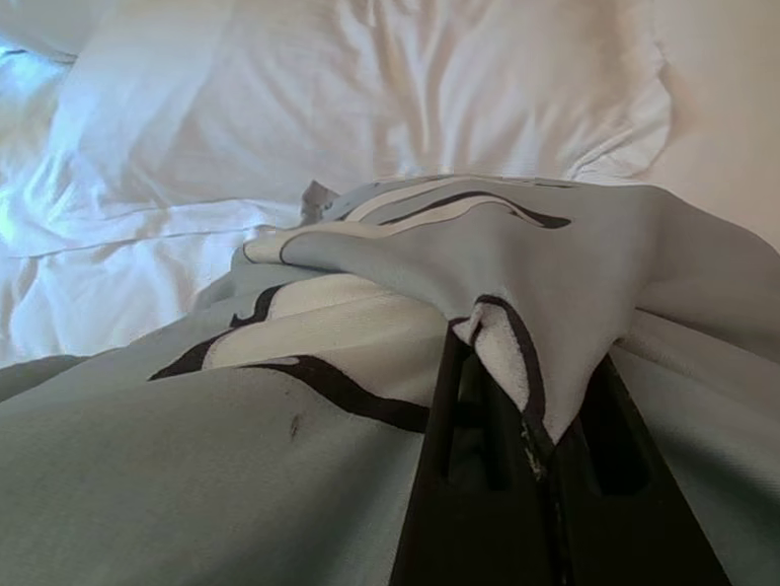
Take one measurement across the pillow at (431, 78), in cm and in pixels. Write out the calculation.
True span ≈ 72.0 cm
Endpoints: (56, 113), (661, 58)
Span in pixels = √((661 − 56)² + (113 − 58)²) = 607 px
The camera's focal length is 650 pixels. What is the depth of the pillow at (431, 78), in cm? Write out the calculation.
Depth = focal length × true span ÷ span in pixels = 650 × 72.0 ÷ 607 = 77.1 cm
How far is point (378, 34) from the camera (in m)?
0.745
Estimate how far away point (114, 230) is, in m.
0.796
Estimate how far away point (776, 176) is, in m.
0.603
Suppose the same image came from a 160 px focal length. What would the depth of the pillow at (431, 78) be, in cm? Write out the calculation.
Depth = focal length × true span ÷ span in pixels = 160 × 72.0 ÷ 607 = 19.0 cm
